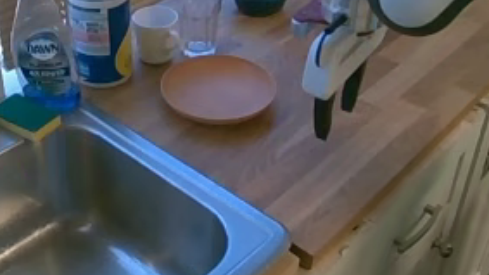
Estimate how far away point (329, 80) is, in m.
0.868
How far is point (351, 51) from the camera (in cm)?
90.9
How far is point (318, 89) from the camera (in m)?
0.876
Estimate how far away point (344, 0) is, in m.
0.868
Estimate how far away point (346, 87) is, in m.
1.019
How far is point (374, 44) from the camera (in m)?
0.974
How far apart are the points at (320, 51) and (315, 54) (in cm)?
0.8
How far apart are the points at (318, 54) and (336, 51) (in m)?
0.022
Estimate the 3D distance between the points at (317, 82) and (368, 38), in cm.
12.6
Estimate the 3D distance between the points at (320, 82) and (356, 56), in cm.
9.0
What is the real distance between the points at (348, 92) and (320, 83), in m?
0.168
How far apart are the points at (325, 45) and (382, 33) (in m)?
0.177
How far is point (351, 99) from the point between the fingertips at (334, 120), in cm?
4.4
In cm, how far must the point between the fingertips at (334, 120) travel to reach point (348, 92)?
4.8
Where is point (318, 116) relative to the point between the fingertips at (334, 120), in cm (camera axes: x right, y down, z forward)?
-3.5, -1.1, -5.3
